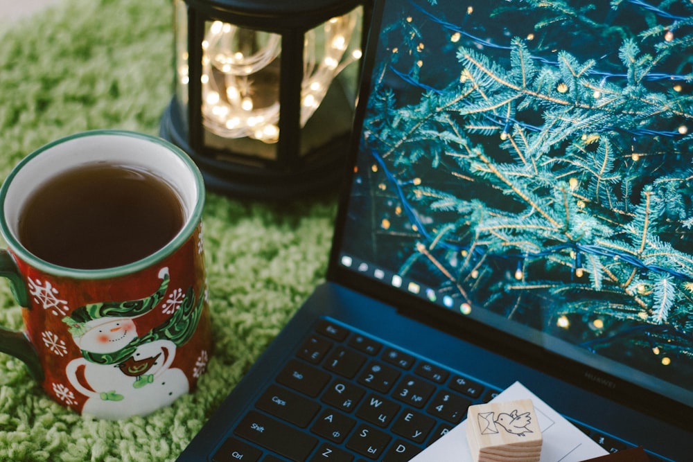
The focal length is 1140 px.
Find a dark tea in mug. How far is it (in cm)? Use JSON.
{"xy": [100, 217], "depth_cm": 54.3}
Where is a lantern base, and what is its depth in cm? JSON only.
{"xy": [260, 173], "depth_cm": 64.4}
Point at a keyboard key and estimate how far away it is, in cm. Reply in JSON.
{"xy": [288, 406], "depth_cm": 54.2}
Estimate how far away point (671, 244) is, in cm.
51.6
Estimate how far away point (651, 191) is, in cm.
50.9
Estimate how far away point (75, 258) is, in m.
0.528
